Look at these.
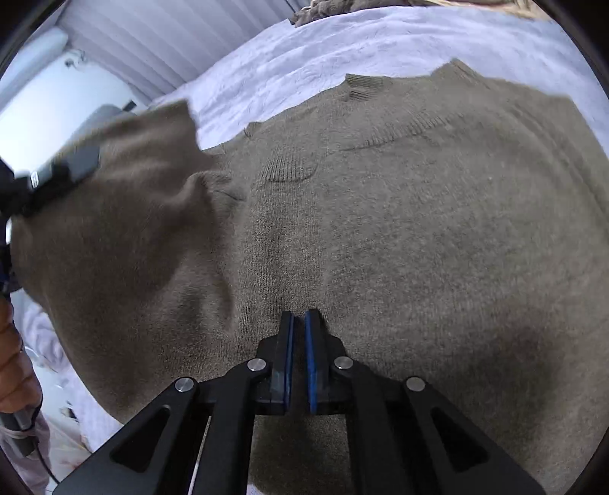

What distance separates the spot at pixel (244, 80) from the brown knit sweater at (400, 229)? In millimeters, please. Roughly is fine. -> 387 millimeters
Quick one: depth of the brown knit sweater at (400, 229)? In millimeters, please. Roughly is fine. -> 98 millimeters
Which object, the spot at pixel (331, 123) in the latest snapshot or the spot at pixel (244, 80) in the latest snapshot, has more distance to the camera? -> The spot at pixel (244, 80) in the latest snapshot
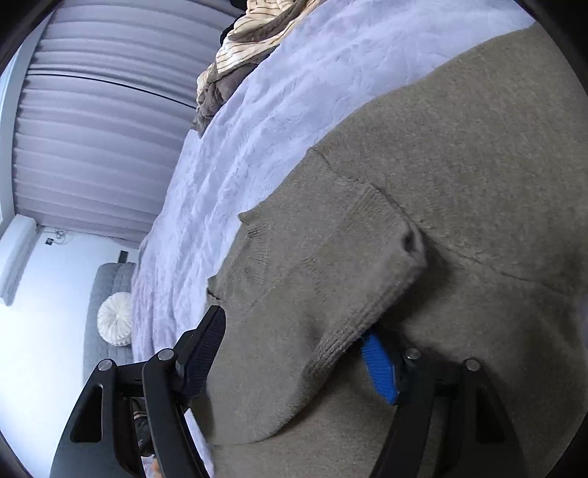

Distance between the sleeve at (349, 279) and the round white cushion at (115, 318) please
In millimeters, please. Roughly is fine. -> 1536 millimeters
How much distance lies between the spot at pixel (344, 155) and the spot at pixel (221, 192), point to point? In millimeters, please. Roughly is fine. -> 222 millimeters
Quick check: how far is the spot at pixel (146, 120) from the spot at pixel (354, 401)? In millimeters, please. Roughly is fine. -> 1885 millimeters
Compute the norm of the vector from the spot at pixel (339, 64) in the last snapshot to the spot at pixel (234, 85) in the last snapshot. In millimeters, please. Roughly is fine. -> 354 millimeters
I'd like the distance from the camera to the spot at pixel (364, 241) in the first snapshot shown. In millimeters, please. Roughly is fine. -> 104 millimeters
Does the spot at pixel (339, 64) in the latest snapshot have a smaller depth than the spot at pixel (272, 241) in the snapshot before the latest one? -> Nope
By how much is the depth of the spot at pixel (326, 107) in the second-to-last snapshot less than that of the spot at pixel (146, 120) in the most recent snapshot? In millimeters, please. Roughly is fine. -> 1062 millimeters
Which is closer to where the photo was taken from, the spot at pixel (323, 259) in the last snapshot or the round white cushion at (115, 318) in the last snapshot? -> The spot at pixel (323, 259) in the last snapshot
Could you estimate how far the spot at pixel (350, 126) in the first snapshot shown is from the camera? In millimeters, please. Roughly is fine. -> 137 millimeters
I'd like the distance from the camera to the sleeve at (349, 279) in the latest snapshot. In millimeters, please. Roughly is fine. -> 128 millimeters
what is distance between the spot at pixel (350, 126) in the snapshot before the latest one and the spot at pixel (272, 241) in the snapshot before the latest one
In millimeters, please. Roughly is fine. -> 95 millimeters
